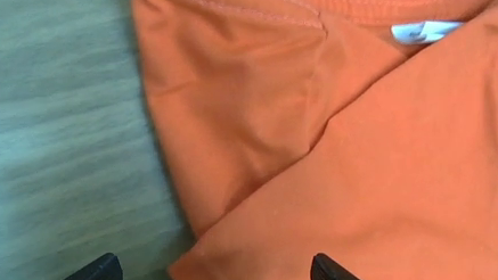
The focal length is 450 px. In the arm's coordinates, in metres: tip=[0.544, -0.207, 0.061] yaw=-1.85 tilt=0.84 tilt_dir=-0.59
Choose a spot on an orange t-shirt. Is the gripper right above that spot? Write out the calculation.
Orange t-shirt: pixel (377, 122)
Going straight down, the gripper lands at: (197, 251)
Gap right in the image ≈ 0.078 m
Gap up in the image ≈ 0.050 m
Image right, in the arm's axes = (cos(yaw), sin(yaw)) = (cos(-1.85), sin(-1.85)) = (-0.276, -0.961)
Image up, in the arm's axes = (-sin(yaw), cos(yaw)) = (0.961, -0.276)
Move = gap right × image right + gap up × image up = 0.078 × (-0.276, -0.961) + 0.050 × (0.961, -0.276) = (0.027, -0.089) m
Target = tip + move = (0.544, -0.207) + (0.027, -0.089) = (0.571, -0.296) m
Distance to move = √(0.027² + (-0.089)²) = 0.093 m
Lined up (within 0.02 m)? 0.093 ≥ 0.02, so no
